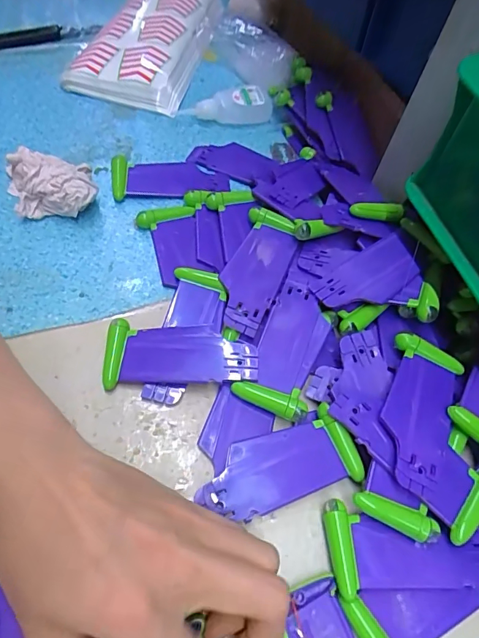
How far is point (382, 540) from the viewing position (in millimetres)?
218

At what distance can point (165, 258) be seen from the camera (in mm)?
297

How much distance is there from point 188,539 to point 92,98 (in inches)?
14.52

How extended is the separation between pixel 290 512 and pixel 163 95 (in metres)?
0.35

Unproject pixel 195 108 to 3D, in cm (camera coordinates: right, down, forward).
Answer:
(-3.8, -18.1, 37.3)

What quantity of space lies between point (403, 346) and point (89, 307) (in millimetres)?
198

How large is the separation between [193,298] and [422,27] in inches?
11.14

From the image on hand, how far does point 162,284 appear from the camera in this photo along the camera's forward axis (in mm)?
292

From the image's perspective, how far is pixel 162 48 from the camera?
1.323ft

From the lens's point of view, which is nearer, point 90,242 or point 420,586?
point 420,586

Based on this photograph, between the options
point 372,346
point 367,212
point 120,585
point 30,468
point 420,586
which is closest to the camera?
point 120,585

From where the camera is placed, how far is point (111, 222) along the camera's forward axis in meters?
0.32

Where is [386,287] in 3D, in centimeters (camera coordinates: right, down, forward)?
(9.2, -2.0, 27.0)

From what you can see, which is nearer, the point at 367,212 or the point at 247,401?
the point at 247,401

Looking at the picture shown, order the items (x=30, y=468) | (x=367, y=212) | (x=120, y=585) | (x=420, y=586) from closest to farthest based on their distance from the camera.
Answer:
(x=120, y=585) < (x=30, y=468) < (x=420, y=586) < (x=367, y=212)

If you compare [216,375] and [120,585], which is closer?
[120,585]

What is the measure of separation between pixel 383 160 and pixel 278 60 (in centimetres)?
17.1

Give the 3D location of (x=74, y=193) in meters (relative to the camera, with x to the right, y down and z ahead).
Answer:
(-0.112, -0.085, 0.294)

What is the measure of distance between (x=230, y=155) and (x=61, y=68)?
7.24 inches

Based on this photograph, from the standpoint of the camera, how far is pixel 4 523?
0.18m

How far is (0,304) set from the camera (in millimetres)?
273

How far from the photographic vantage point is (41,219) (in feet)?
1.01

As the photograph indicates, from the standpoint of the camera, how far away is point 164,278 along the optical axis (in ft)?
0.95
